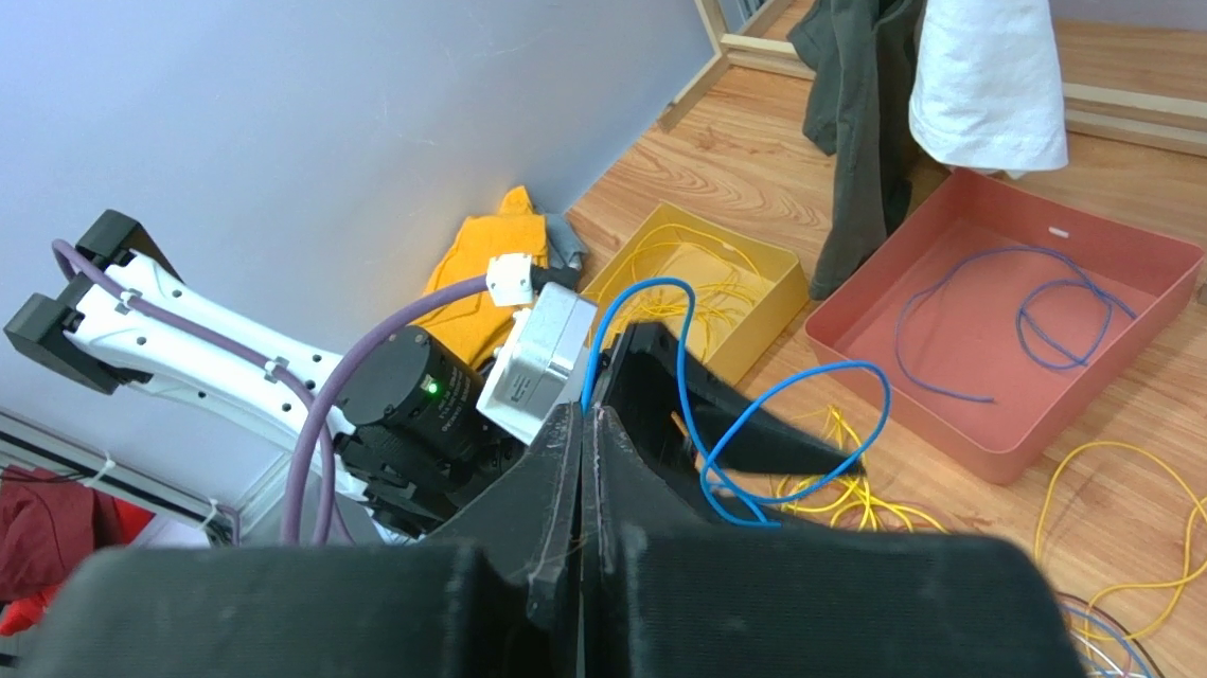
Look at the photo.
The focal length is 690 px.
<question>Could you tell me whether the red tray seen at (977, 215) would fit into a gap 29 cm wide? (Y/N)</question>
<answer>Y</answer>
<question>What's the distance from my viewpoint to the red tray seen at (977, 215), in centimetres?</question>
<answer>60 cm</answer>
